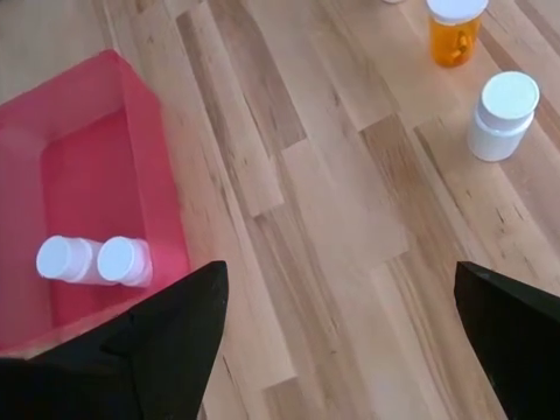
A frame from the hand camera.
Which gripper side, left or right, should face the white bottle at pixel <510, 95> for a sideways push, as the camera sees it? Right
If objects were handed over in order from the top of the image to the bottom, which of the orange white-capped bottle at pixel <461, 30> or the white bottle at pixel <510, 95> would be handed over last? The white bottle
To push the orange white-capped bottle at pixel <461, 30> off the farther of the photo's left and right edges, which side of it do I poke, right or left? Right
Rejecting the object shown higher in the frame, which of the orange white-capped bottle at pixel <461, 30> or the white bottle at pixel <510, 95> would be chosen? The white bottle
